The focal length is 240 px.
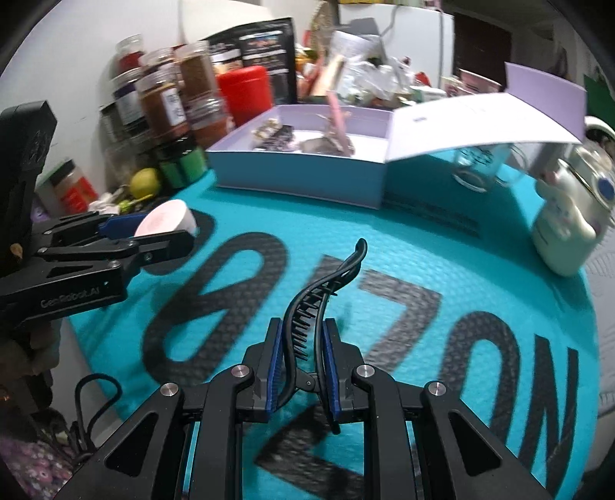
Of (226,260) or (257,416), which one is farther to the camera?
(226,260)

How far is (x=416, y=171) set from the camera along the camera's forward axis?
0.295 metres

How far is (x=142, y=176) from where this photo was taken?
11.71 inches

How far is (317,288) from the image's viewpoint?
0.416ft

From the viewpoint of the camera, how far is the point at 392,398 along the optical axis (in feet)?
0.197

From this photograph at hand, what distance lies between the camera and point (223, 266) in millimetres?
215

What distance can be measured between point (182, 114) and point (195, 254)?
0.799ft

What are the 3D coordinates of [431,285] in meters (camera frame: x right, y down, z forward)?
(0.109, 0.019, 0.178)

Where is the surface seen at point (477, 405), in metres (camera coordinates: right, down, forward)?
(0.124, 0.102, 0.111)

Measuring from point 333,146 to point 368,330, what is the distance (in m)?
0.237

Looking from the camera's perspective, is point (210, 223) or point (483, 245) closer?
point (483, 245)

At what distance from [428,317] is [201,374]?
0.175 meters

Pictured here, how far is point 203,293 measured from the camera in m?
0.195

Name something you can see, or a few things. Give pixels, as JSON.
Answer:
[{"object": "black hair clip", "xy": [318, 308]}]

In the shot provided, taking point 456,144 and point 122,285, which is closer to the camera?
point 122,285

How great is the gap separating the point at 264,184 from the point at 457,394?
29.0 centimetres

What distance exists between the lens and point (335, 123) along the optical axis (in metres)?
0.294

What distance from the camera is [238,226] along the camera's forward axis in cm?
24.9
